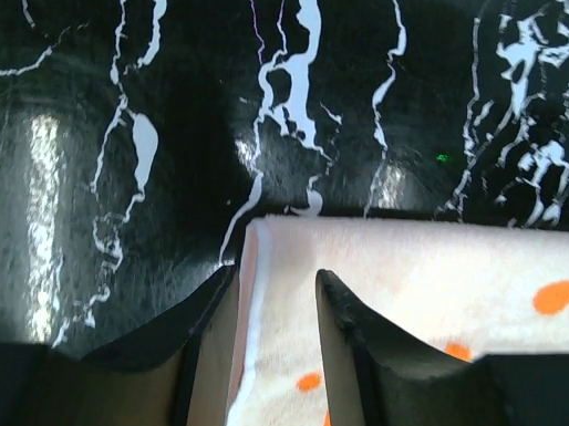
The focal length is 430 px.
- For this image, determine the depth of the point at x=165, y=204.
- The point at x=165, y=204 has a depth from the camera of 6 inches.
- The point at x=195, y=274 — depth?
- The distance between the lens and the point at x=195, y=274 is 7 inches.
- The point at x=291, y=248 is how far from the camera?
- Looking through the camera, the point at x=291, y=248 is about 7 inches away.
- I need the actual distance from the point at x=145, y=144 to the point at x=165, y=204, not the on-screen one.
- In the real scene, the point at x=145, y=144 and the point at x=165, y=204 are separated by 1 inch, point to point.
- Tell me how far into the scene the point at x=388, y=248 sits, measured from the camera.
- The point at x=388, y=248 appears at a camera distance of 7 inches.
